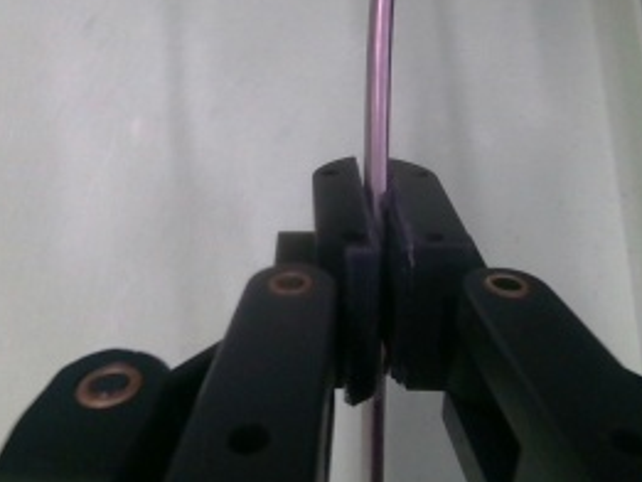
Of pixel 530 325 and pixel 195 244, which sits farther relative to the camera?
pixel 195 244

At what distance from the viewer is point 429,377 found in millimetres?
85

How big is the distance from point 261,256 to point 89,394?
0.10m

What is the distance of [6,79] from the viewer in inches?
6.62

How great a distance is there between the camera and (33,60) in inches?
6.68

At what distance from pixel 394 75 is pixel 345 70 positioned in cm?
1.6

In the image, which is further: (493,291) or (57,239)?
(57,239)

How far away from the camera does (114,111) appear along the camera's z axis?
168mm

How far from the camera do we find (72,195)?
0.535ft

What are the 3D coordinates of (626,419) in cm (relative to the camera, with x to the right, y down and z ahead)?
(3.1, 1.8, 5.2)

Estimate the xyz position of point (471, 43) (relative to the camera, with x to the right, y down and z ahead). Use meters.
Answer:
(0.049, -0.065, 0.175)

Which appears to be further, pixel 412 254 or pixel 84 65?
pixel 84 65

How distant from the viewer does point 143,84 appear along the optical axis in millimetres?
170

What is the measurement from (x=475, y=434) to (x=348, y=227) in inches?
1.40

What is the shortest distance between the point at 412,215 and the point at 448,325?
0.02 m

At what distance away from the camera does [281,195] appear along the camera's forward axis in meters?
0.17

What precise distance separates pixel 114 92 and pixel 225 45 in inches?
1.49

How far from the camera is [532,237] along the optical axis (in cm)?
16.5

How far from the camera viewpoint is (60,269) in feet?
0.52

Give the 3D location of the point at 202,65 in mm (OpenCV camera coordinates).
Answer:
(-38, -56, 171)
